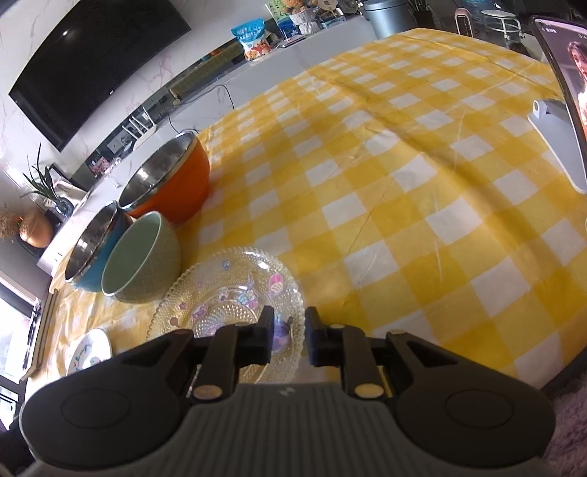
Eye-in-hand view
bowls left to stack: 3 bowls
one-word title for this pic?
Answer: Tableware
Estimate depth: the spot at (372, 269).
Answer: 16.7 cm
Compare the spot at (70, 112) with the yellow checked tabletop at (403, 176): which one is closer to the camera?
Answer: The yellow checked tabletop at (403, 176)
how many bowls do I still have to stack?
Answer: You still have 3 bowls to stack.
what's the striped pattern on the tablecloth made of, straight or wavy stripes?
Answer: Neither, it's checked
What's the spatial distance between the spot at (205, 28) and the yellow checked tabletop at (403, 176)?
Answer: 165.3 cm
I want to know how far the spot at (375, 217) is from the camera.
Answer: 18.8 cm
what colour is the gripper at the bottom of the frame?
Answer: The gripper is black.
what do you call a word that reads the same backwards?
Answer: A palindrome
